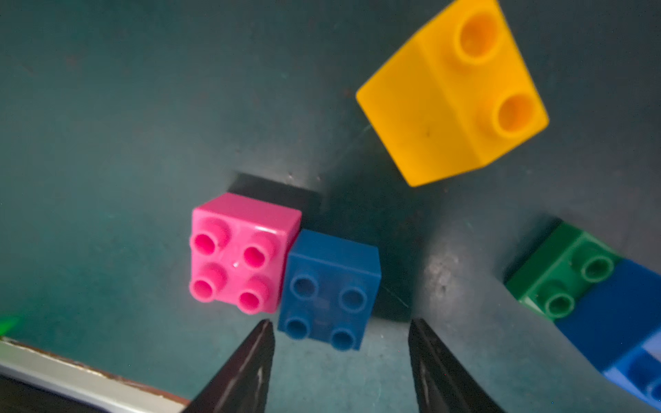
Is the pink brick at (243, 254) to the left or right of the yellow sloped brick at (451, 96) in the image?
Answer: left
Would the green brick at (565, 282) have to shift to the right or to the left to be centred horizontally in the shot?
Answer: left
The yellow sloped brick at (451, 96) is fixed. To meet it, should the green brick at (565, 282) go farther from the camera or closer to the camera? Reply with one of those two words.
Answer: closer
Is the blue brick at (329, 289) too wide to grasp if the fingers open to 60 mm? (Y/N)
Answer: N
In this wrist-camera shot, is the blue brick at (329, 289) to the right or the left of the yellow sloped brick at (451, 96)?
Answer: left
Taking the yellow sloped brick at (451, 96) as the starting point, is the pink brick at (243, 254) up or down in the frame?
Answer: down
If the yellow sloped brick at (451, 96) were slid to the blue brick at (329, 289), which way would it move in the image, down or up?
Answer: down
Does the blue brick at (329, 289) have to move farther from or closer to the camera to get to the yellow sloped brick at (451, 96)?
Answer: closer
